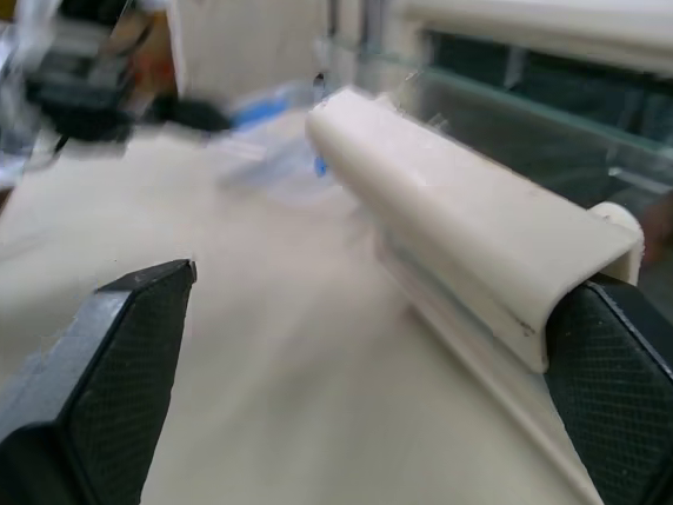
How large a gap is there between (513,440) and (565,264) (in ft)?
0.621

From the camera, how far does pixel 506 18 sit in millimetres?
184

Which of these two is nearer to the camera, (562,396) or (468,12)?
(562,396)

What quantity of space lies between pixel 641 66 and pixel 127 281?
0.542ft

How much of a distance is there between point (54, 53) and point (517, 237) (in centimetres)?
29.2

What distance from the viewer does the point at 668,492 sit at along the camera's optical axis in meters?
0.061

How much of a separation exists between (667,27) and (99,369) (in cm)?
16.4

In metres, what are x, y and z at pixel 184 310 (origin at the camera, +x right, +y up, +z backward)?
(-0.032, -0.012, -0.097)

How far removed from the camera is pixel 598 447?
0.073 m

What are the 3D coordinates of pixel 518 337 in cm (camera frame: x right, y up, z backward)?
(3.4, -1.6, -8.8)

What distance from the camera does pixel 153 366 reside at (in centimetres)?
7.7

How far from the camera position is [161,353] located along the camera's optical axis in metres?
0.080

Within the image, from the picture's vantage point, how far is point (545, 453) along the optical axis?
22.9 cm

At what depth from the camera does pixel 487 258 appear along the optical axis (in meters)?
0.090

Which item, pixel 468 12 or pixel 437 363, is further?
pixel 437 363

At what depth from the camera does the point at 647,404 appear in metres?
0.063

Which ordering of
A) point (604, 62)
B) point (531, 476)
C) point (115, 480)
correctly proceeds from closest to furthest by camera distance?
point (115, 480) < point (604, 62) < point (531, 476)

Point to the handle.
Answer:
[460, 225]
